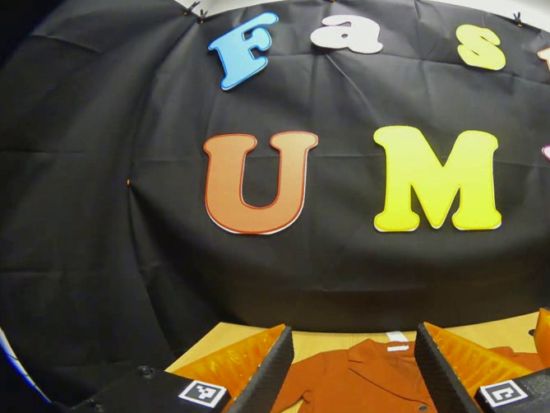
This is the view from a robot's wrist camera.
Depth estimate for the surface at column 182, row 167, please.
76.0 centimetres from the camera.

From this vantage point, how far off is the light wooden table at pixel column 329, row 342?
It's roughly 59.9 centimetres from the lens.

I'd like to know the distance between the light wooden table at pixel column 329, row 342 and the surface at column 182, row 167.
Straight line: 69.4 centimetres.

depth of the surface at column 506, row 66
Its depth is about 52.0 centimetres.

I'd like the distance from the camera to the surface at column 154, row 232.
76.9 centimetres, roughly.

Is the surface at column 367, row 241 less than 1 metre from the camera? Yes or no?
Yes

